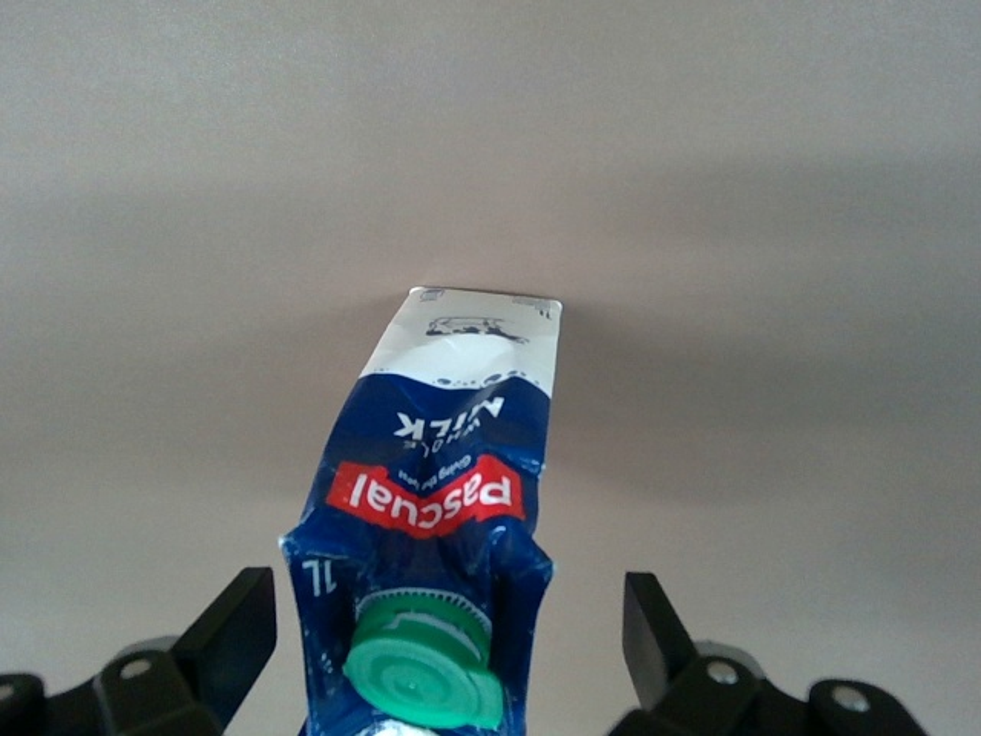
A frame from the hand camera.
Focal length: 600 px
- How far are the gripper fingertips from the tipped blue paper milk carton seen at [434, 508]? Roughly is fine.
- about 3 centimetres
